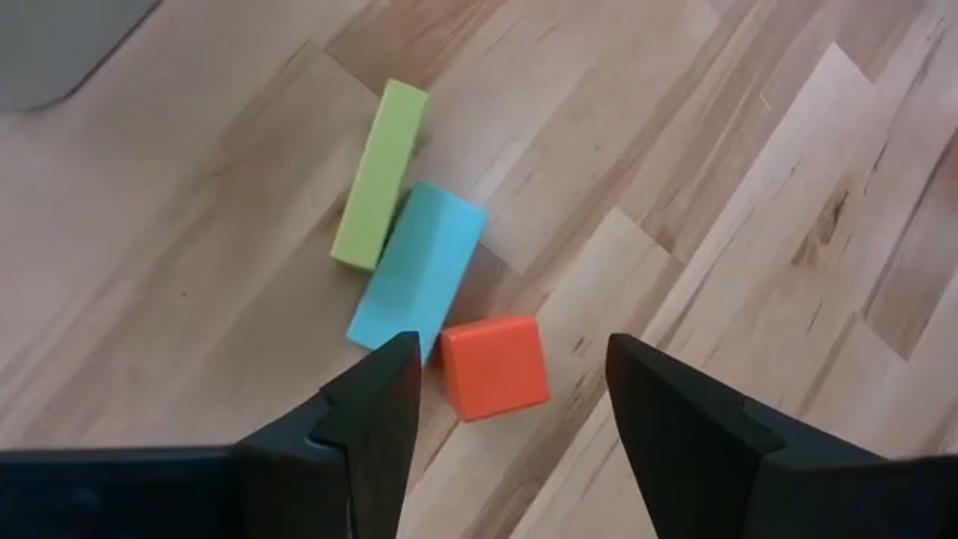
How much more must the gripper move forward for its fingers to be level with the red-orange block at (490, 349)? 4.6 centimetres
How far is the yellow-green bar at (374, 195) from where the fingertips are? 7.7 centimetres
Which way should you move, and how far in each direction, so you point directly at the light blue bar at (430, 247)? left: 2.9 centimetres / up: 0.5 centimetres
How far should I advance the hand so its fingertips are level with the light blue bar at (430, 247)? 6.8 centimetres
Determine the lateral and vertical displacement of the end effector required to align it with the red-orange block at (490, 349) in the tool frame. left: 0.8 centimetres / down: 2.3 centimetres
